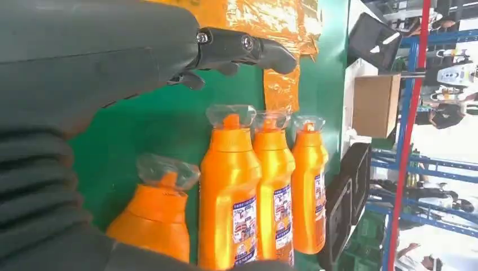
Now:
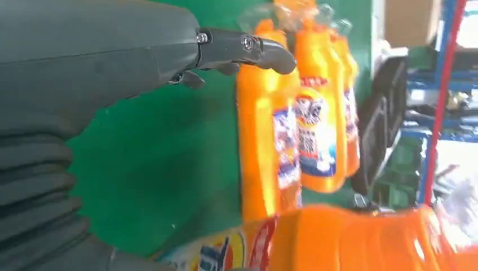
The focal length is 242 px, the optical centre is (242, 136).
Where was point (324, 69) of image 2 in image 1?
[300, 158]
